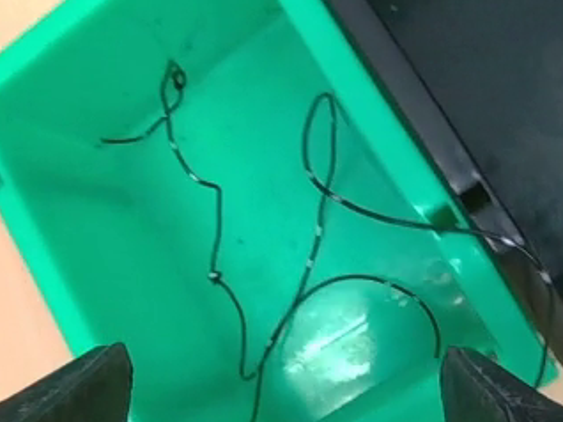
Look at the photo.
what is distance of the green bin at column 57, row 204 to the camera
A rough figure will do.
24 cm
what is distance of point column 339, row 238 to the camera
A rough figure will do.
27 cm
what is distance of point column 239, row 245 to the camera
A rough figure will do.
28 cm
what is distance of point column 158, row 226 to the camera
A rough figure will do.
29 cm
